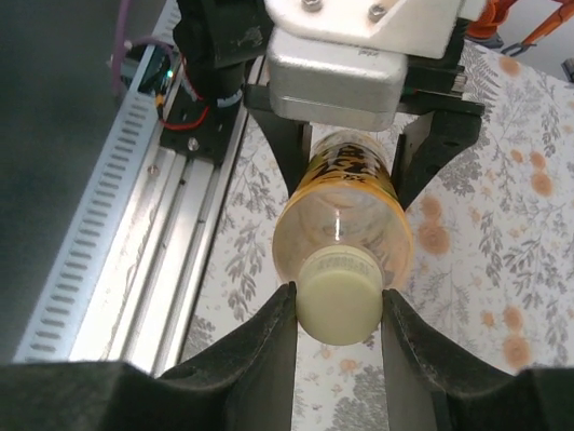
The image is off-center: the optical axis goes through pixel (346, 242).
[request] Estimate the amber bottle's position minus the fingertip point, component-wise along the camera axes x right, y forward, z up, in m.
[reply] (0.000, 0.017, 0.029)
